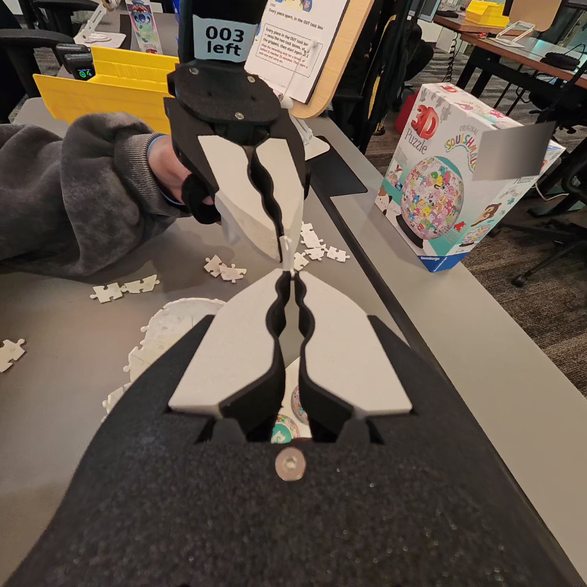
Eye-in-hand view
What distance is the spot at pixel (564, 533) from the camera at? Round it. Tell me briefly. It's 0.23 metres away.
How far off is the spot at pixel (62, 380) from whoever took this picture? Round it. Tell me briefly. Its depth is about 0.26 metres.
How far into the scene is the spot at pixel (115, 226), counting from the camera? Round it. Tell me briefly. About 0.28 metres from the camera.
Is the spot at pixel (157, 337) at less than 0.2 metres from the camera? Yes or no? no
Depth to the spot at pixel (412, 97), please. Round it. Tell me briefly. Roughly 2.13 metres.
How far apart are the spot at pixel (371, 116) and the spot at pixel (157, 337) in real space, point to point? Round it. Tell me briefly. That's roughly 1.09 metres.
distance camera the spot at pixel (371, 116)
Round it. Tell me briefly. I'd say 0.94 metres.
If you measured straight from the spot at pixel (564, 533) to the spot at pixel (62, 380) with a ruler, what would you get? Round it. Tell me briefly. I get 0.51 metres.
